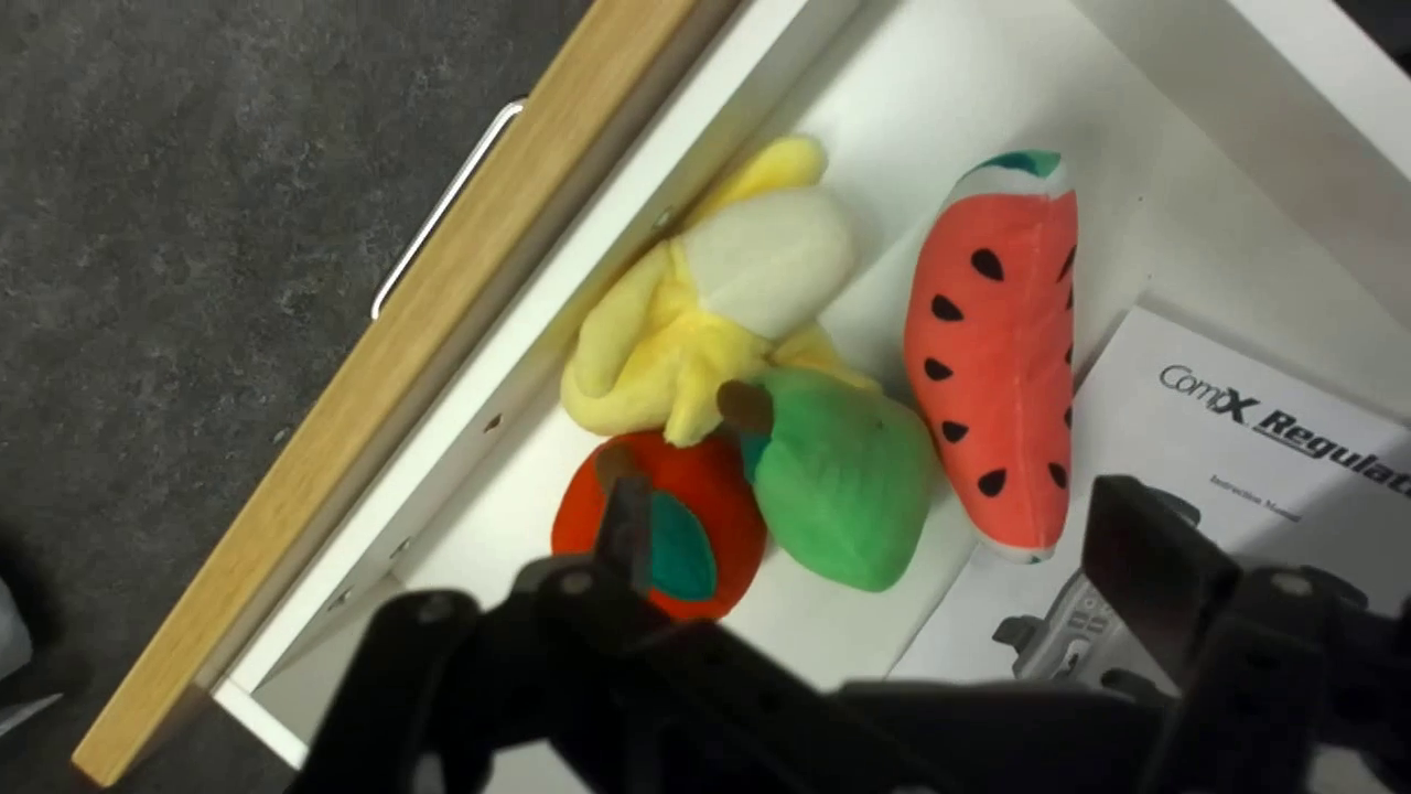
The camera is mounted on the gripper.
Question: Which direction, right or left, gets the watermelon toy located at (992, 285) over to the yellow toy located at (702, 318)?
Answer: left

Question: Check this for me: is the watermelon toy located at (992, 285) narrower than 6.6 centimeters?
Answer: Yes

